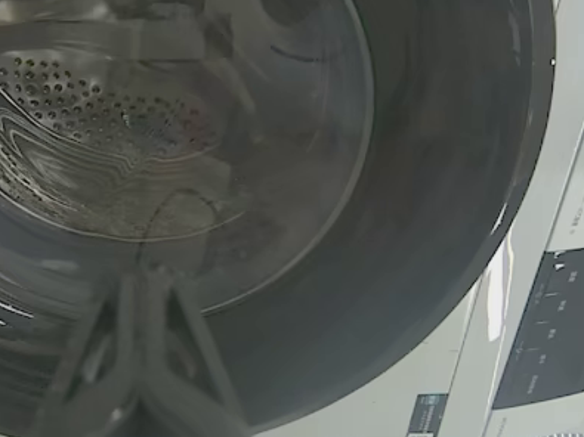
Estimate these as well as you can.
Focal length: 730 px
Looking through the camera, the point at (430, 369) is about 58 centimetres away.
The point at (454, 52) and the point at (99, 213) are 27 centimetres apart.
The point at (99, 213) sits 53 centimetres from the camera.
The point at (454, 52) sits 42 centimetres from the camera.
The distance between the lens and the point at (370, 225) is 48 centimetres.
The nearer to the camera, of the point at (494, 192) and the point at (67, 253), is the point at (494, 192).
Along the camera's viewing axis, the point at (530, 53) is 42 centimetres out.
